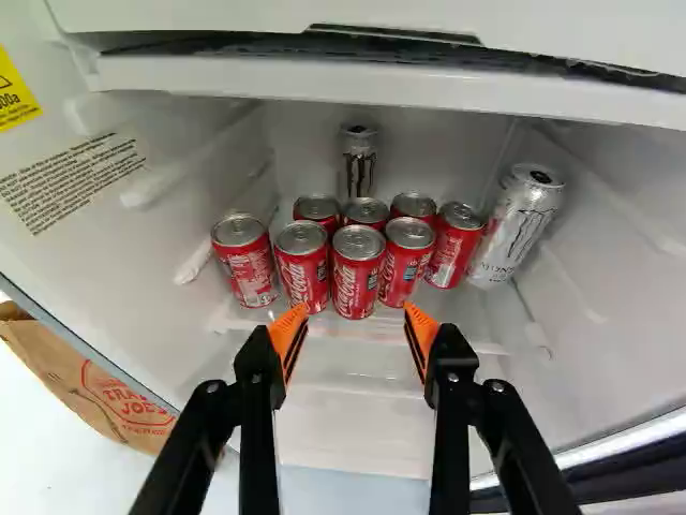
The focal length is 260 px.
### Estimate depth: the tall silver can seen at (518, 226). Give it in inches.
11.0 inches.

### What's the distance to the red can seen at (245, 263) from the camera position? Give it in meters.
Roughly 0.263 meters from the viewpoint.

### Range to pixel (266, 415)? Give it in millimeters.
105 millimeters from the camera.

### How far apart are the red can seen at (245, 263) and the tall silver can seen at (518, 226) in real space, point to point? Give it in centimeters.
My estimate is 29.3 centimeters.

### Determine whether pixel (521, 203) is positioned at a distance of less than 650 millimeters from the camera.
Yes

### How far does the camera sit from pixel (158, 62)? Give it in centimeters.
13.4 centimeters.

